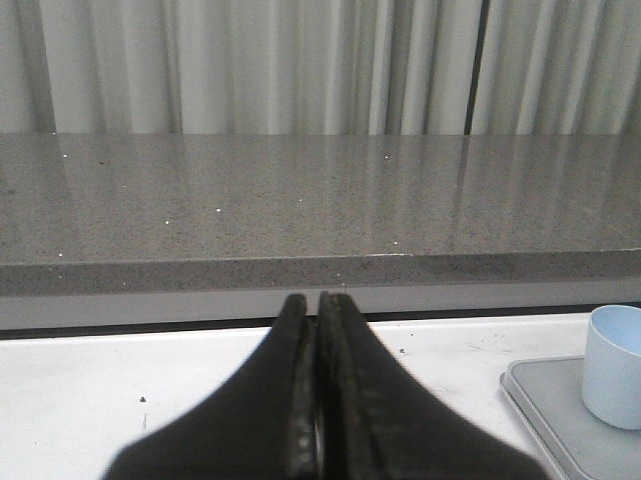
Input: Which one is less deep in the scene, the point at (x=307, y=222) or the cup seen at (x=613, y=367)?
Output: cup seen at (x=613, y=367)
Input: Please tell me the depth of the point at (x=204, y=228) as seen from the camera. Give it in centimetres. Number only.
Output: 65.2
Input: What is the distance between the camera and the scale seen at (x=546, y=410) (centimetres)? Number only.
Output: 43.6
